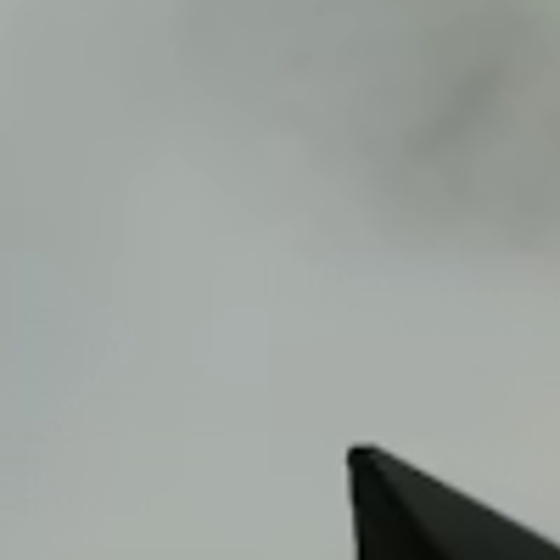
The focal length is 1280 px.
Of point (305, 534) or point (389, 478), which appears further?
point (305, 534)

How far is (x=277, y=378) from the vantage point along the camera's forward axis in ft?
0.843

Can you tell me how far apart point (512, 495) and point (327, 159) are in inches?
2.63

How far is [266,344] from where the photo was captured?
10.05 inches

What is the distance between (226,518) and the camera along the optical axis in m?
0.279

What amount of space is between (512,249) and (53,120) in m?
0.103

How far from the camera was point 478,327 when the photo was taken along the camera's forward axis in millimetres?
225

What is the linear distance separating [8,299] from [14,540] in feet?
0.221

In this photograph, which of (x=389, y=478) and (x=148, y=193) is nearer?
(x=389, y=478)

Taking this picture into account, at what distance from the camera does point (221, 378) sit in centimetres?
26.6

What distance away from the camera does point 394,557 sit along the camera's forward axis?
0.591 feet

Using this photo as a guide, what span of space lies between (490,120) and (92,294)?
10.5cm

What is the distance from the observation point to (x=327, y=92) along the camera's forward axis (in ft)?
0.741

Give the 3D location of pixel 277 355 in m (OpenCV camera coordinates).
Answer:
(-0.001, 0.015, 0.255)

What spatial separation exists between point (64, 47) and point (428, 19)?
0.272 ft

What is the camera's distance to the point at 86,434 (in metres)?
0.297

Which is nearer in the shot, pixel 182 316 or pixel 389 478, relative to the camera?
pixel 389 478

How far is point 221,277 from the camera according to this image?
0.840 ft

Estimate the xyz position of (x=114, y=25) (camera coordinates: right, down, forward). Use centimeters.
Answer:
(-3.2, -5.0, 24.8)

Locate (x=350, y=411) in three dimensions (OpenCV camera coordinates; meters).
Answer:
(0.013, 0.025, 0.249)

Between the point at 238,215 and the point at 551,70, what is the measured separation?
0.231 ft
